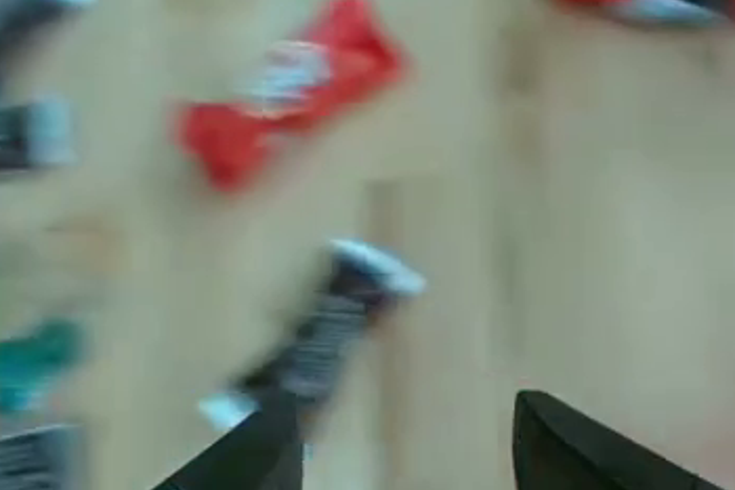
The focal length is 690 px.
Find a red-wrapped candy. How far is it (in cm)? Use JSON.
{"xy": [328, 66], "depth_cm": 24.0}
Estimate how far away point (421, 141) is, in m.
0.248
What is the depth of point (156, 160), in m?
0.255
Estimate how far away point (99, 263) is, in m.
0.244
